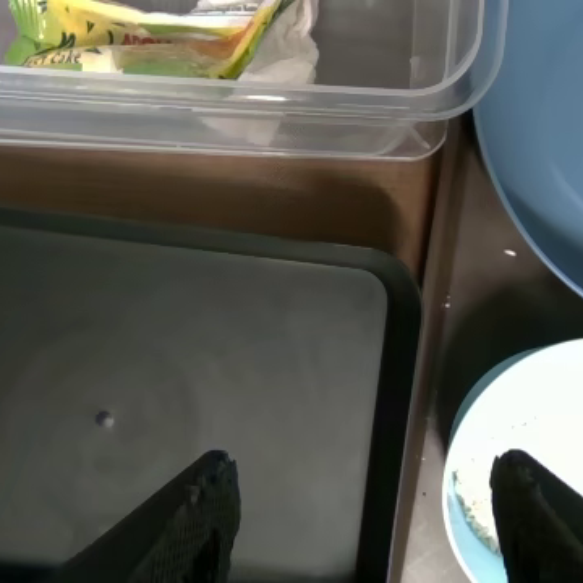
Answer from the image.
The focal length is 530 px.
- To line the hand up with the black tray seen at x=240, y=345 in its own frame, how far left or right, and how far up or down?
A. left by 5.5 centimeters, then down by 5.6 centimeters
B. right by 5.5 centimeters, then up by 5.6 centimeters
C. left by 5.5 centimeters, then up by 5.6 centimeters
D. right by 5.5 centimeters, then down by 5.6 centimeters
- A
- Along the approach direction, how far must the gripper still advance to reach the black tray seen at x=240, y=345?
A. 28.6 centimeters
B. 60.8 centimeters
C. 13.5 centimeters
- C
